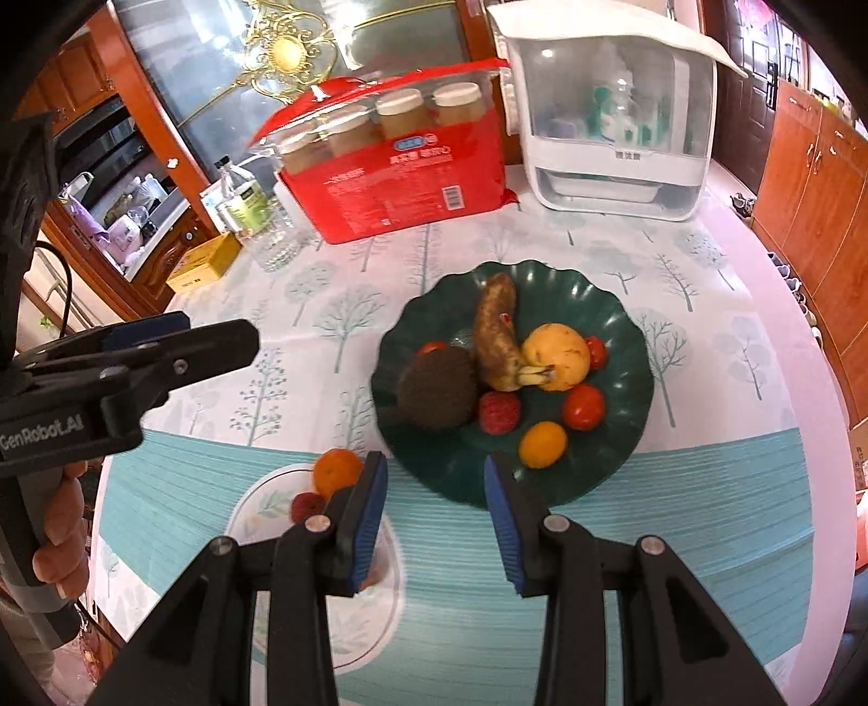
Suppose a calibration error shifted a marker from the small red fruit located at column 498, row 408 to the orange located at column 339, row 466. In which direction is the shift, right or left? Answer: left
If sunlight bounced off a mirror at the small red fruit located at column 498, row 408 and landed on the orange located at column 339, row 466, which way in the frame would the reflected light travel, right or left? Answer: left
